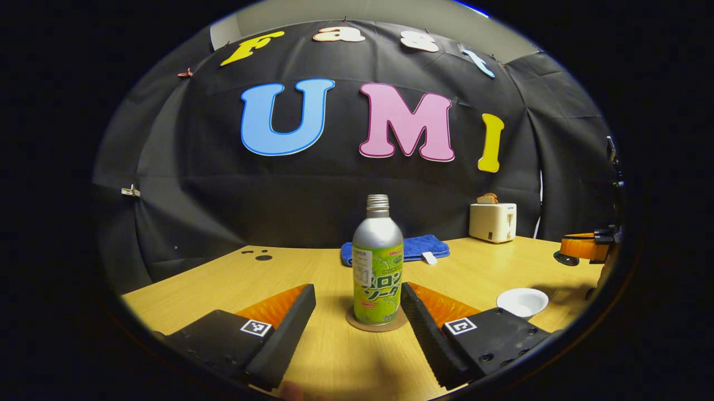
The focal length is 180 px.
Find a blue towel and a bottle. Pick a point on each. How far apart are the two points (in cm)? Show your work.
Blue towel: pixel (422, 244), depth ≈ 46.2 cm
Bottle: pixel (377, 240), depth ≈ 15.6 cm
Gap across the image ≈ 19.0 cm
Depth gap = 46.2 - 15.6 = 30.6 cm
Straight-line distance = √(gap across the image² + depth gap²) = √(19.0² + 30.6²) = 36.0 cm
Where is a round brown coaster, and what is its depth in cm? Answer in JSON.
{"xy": [400, 319], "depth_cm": 17.0}
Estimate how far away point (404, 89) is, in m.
0.414
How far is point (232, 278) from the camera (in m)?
0.260
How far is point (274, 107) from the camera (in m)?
0.383
